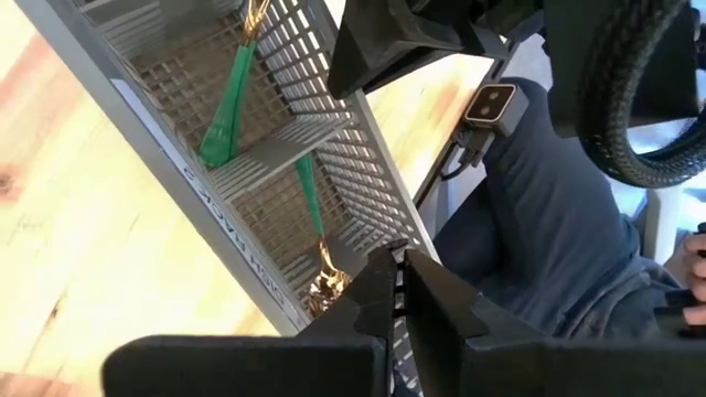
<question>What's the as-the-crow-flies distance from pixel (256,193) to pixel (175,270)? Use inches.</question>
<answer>Estimated: 3.6 in.</answer>
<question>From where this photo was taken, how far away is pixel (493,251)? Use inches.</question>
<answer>Around 28.0 in.</answer>
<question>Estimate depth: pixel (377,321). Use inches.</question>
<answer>Pixel (377,321) sits about 2.4 in away.</answer>
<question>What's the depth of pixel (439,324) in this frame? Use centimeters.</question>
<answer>The depth is 6.5 cm.</answer>
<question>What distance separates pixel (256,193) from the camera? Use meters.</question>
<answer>I'd say 0.309 m.</answer>
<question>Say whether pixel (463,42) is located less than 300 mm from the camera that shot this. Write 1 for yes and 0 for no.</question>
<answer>1</answer>
